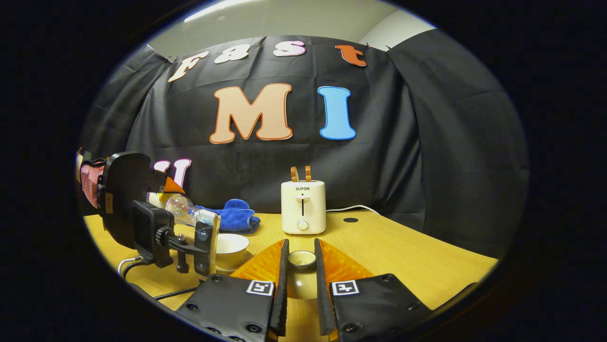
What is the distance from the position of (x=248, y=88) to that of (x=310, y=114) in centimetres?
32.8

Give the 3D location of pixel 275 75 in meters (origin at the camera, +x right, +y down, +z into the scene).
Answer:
(-0.140, -0.543, 0.584)

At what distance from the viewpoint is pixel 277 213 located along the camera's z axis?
66.9 centimetres

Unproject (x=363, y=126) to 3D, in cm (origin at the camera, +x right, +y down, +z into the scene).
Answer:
(28.0, -25.9, 64.3)

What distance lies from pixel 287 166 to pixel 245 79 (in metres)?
0.537

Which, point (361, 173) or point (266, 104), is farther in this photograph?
point (361, 173)

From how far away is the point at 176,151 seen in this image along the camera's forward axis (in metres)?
0.597

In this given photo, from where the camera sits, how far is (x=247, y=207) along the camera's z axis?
534 mm

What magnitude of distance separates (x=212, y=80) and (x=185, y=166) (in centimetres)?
53.5

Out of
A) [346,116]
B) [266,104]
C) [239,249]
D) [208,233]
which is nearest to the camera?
[208,233]

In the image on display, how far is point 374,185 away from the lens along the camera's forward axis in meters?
0.661

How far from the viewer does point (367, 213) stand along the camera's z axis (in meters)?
0.613

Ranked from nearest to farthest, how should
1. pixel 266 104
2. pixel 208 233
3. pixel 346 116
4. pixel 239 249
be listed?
pixel 208 233
pixel 239 249
pixel 266 104
pixel 346 116

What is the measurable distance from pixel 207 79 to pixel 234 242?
2.937 feet

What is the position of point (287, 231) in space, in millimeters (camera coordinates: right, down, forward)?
(-50, 187, 414)

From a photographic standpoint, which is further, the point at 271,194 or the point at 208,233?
the point at 271,194

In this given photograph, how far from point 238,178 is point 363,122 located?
2.133ft

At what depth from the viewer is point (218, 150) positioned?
60.9 centimetres

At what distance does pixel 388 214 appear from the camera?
0.689m

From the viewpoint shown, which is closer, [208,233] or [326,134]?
[208,233]

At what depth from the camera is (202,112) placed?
0.573 meters

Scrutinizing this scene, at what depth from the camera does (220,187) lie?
63.6cm

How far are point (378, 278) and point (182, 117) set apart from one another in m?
0.959
